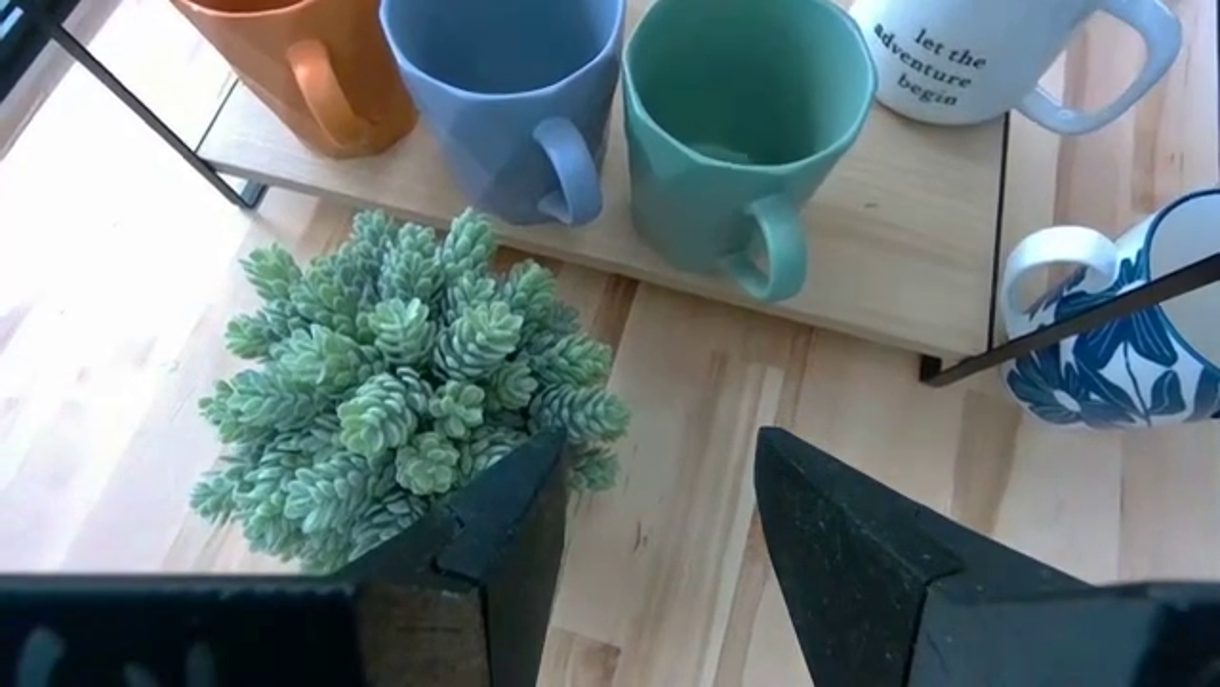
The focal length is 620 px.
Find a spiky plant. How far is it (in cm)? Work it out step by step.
Pixel: (429, 359)
Opposite edges: (217, 430), (579, 322)
Size in the image = sqrt((579 - 217)^2 + (430 - 322)^2) = 378 px
True size ≈ 12.2 cm
Depth = focal length * true size / size in the image = 620 * 12.2 / 378 = 20.0 cm
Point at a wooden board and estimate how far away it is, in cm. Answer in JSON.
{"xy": [904, 208], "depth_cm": 30.8}
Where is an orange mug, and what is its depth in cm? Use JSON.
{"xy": [302, 48], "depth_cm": 22.9}
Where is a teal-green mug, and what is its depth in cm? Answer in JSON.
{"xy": [748, 75], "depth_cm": 26.4}
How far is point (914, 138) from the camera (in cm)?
32.1
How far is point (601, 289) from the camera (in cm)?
33.9
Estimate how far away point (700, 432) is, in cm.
31.5
